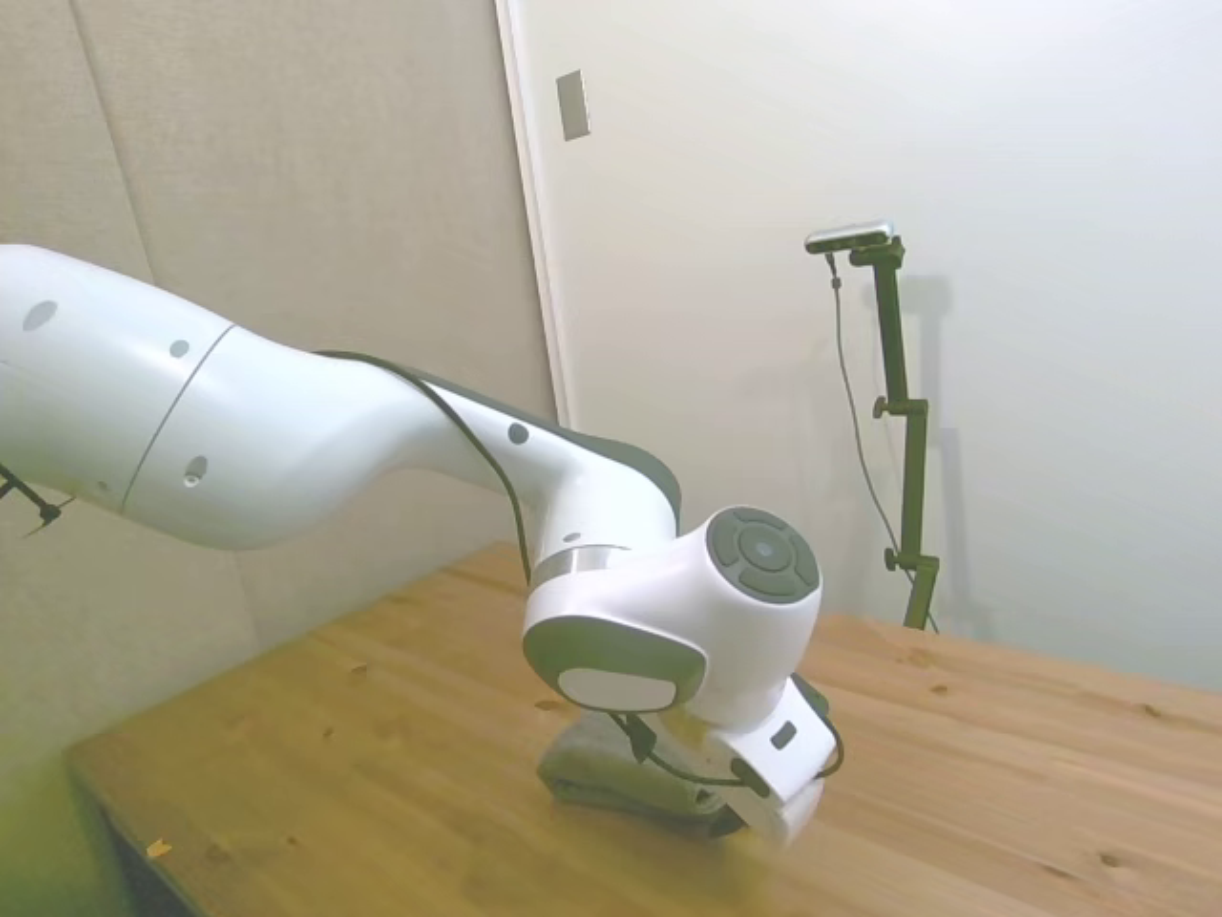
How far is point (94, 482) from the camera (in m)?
0.338
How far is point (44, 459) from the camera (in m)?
0.330
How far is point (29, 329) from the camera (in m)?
0.316
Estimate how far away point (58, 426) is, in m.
0.322
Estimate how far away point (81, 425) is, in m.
0.323
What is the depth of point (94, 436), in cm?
32.6
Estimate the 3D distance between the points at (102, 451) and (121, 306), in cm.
6.6
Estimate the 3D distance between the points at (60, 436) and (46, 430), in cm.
0.5
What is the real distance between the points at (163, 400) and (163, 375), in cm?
1.1
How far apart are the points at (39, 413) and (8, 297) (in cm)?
5.0
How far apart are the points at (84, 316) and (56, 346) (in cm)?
1.8
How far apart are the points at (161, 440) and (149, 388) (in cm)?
2.6
